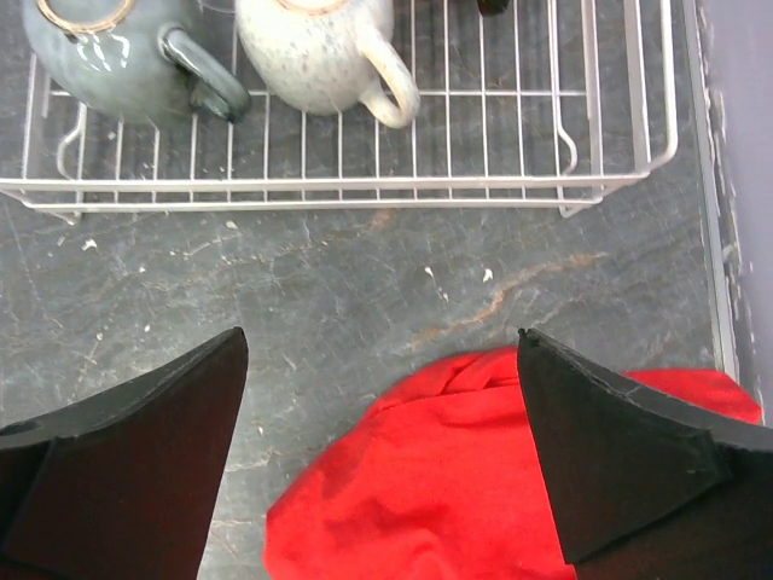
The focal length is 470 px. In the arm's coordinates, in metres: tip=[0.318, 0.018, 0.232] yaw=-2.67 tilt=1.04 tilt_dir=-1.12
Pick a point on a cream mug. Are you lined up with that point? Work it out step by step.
Cream mug: pixel (323, 54)
Where the gripper would land if lowered vertically: (372, 357)
Offset right in the image ~ -0.030 m
Offset up in the image ~ 0.166 m
Image right, in the arm's axes = (cos(yaw), sin(yaw)) = (cos(-2.67), sin(-2.67)) = (-0.891, -0.454)
Image up, in the arm's axes = (-sin(yaw), cos(yaw)) = (0.454, -0.891)
Move = offset right * image right + offset up * image up = -0.030 * (-0.891, -0.454) + 0.166 * (0.454, -0.891) = (0.102, -0.134) m
Goal = tip + move = (0.318, 0.018) + (0.102, -0.134) = (0.420, -0.116) m
Length of the move = sqrt(0.102**2 + (-0.134)**2) = 0.168 m
Lined up (within 0.02 m)? 0.168 >= 0.02, so no
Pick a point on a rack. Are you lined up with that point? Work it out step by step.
Rack: pixel (548, 99)
Where the gripper would land if lowered vertically: (372, 357)
Offset right in the image ~ 0.148 m
Offset up in the image ~ 0.216 m
Image right, in the arm's axes = (cos(yaw), sin(yaw)) = (cos(-2.67), sin(-2.67)) = (-0.891, -0.454)
Image up, in the arm's axes = (-sin(yaw), cos(yaw)) = (0.454, -0.891)
Move = offset right * image right + offset up * image up = 0.148 * (-0.891, -0.454) + 0.216 * (0.454, -0.891) = (-0.034, -0.260) m
Goal = tip + move = (0.318, 0.018) + (-0.034, -0.260) = (0.284, -0.242) m
Length of the move = sqrt((-0.034)**2 + (-0.260)**2) = 0.262 m
Lined up (within 0.02 m)? 0.262 >= 0.02, so no
